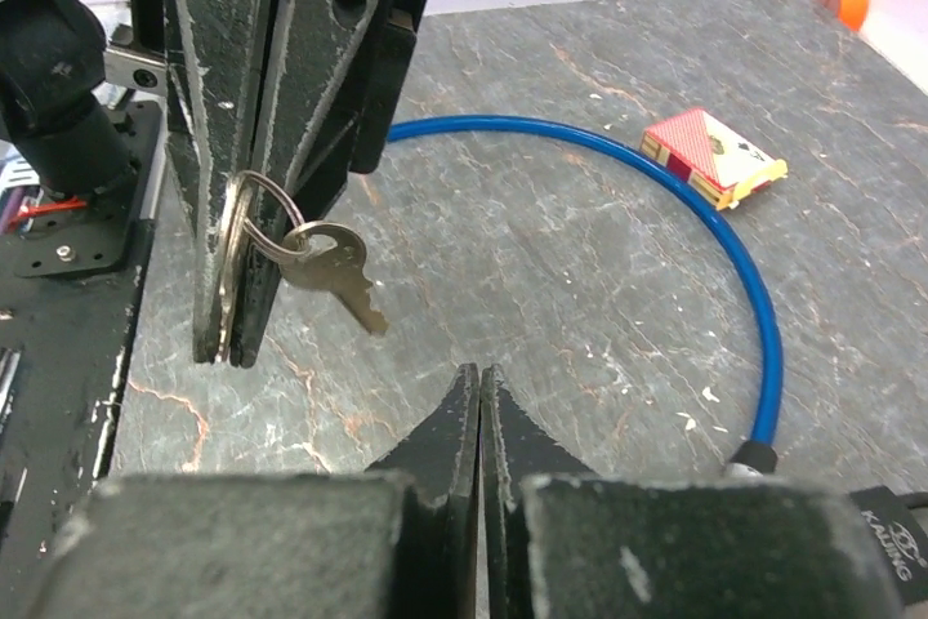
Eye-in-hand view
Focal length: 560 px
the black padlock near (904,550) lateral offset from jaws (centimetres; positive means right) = 20
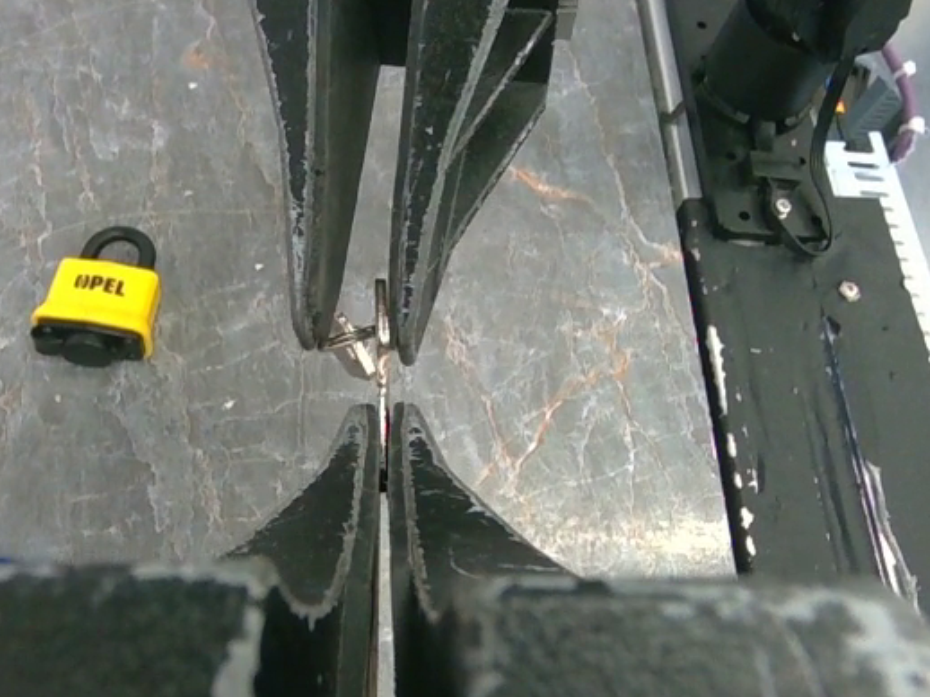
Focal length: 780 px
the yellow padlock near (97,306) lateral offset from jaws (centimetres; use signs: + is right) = -13
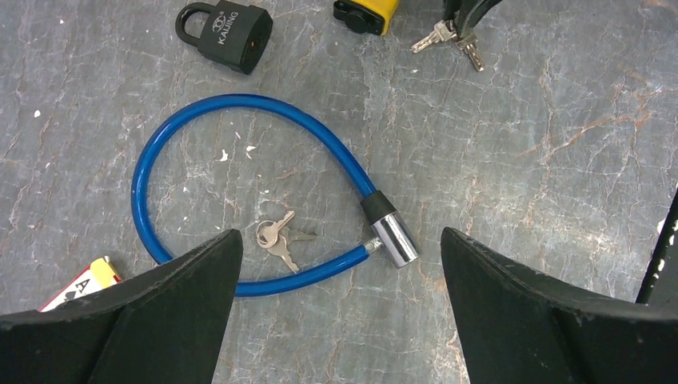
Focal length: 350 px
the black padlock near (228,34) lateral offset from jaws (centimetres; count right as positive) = -10
